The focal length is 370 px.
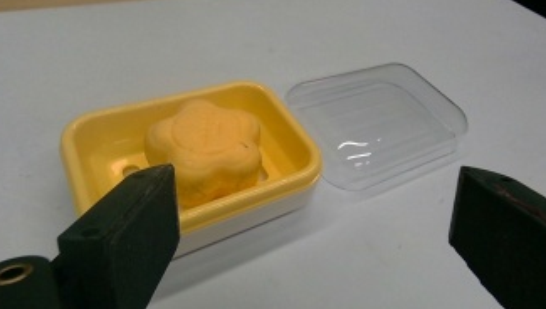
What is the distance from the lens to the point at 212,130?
198mm

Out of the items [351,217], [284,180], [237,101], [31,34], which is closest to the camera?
[284,180]

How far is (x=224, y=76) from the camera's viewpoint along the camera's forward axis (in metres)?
0.31

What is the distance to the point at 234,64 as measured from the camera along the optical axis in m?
0.32

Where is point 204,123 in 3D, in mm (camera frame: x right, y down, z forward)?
(-38, -17, 201)

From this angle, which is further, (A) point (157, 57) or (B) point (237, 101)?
(A) point (157, 57)

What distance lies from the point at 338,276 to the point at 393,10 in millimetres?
367

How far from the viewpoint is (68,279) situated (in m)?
0.06

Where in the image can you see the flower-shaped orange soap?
(205, 143)

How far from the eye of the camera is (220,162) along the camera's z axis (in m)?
0.19

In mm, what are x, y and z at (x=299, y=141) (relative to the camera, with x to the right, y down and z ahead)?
(16, -7, 219)

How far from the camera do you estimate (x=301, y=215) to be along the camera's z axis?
0.733ft

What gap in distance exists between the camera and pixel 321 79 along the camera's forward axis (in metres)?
0.33

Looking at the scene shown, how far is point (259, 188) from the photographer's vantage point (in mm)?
187

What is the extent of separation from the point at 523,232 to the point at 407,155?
0.21m

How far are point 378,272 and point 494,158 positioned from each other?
0.508ft

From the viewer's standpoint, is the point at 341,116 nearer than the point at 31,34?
Yes

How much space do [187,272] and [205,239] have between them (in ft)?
0.07
